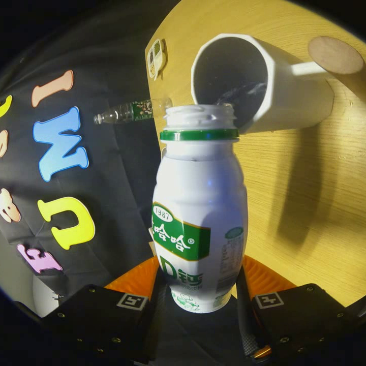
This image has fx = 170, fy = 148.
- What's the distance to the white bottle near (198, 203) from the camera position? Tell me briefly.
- Roughly 71 mm.
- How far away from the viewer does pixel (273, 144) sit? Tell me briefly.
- Its depth is about 156 mm.
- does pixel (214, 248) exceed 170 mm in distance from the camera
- No
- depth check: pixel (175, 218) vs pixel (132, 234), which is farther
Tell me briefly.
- pixel (132, 234)
